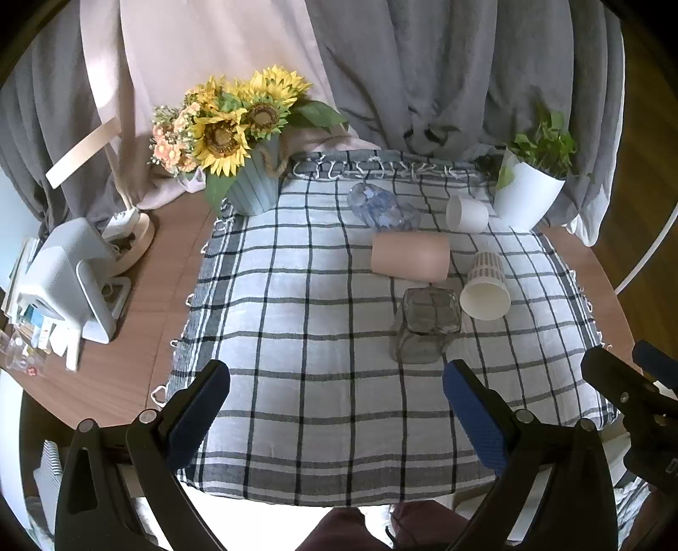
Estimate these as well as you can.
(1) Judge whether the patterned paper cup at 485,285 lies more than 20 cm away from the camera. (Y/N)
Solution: Y
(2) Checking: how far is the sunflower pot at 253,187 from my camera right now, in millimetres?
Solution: ~423 mm
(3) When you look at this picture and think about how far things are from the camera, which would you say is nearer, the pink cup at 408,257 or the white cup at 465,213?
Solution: The pink cup
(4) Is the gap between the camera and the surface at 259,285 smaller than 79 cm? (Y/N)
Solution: Y
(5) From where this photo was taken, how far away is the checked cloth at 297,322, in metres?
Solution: ~0.344 m
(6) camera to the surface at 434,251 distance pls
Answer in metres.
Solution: ~0.325 m
